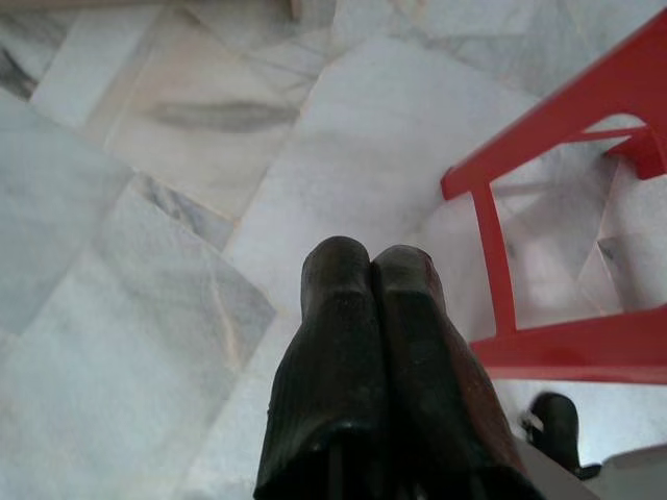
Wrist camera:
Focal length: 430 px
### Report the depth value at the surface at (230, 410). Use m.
0.644m

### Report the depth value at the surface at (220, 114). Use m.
0.740m

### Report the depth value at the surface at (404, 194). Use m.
0.710m

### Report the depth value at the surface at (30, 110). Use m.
0.744m

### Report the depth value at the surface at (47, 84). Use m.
0.756m

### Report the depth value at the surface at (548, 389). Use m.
0.650m

